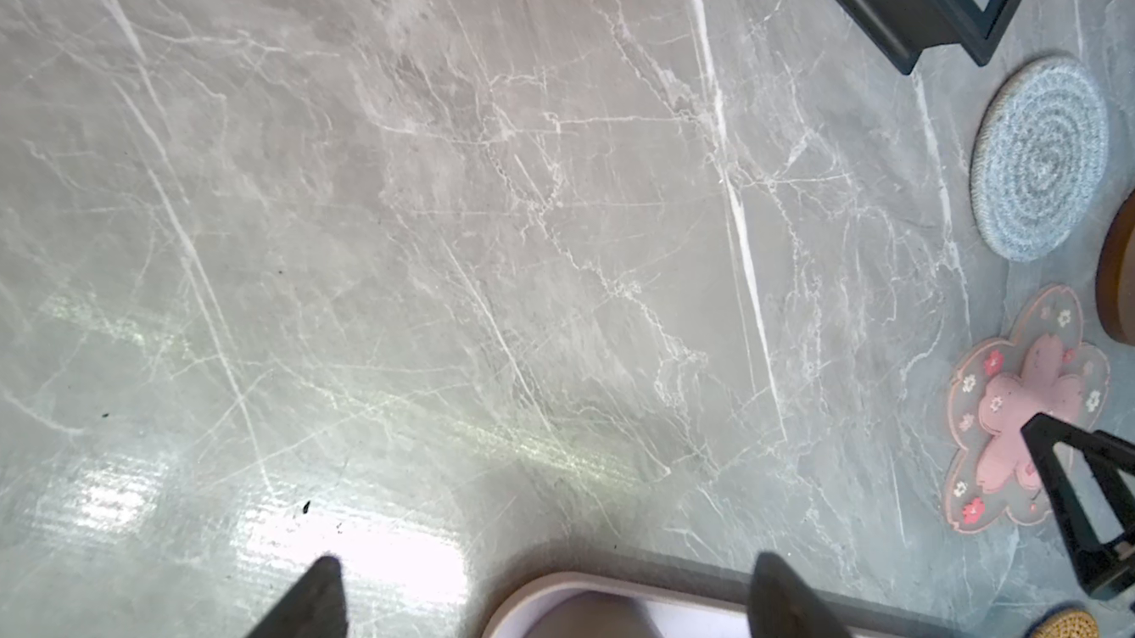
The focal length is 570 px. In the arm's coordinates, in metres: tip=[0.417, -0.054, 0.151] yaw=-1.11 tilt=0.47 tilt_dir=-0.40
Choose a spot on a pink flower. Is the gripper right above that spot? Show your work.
Pink flower: pixel (1047, 391)
Spot straight below the gripper: (424, 346)
Offset right in the image ≈ 0.392 m
Offset up in the image ≈ -0.070 m
Image right, in the arm's axes = (cos(yaw), sin(yaw)) = (cos(-1.11), sin(-1.11)) = (0.445, -0.896)
Image up, in the arm's axes = (-sin(yaw), cos(yaw)) = (0.896, 0.445)
Move = offset right × image right + offset up × image up = 0.392 × (0.445, -0.896) + (-0.070) × (0.896, 0.445) = (0.112, -0.382) m
Target = tip + move = (0.417, -0.054) + (0.112, -0.382) = (0.529, -0.436) m
Length of the move = √(0.112² + (-0.382)²) = 0.398 m
Lined up (within 0.02 m)? 0.398 ≥ 0.02, so no
